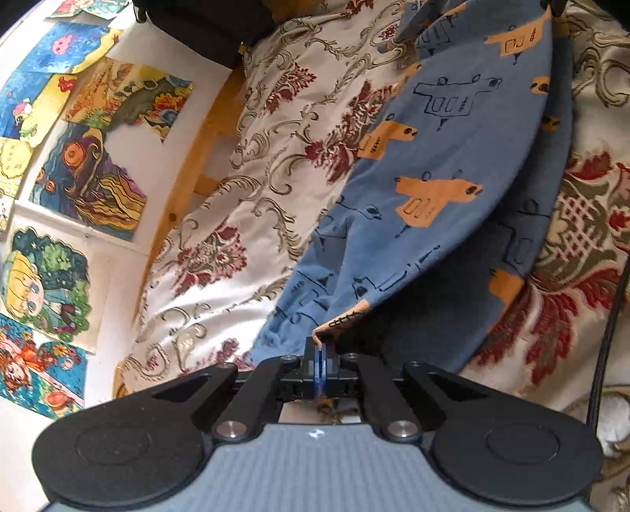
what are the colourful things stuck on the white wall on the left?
they're colourful drawings or paintings.
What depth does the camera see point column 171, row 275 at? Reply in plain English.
The distance between the lens and point column 171, row 275 is 49.8 cm.
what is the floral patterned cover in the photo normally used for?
it's normally used to cover a bed.
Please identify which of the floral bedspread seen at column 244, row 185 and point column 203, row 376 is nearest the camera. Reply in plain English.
Of the floral bedspread seen at column 244, row 185 and point column 203, row 376, the camera is closer to point column 203, row 376.
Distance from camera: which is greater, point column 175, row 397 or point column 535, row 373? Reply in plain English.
Looking at point column 175, row 397 and point column 535, row 373, the one further back is point column 535, row 373.
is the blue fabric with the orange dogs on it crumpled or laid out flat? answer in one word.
crumpled
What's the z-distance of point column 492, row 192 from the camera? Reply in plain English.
From the lens, point column 492, row 192 is about 13.9 cm away.
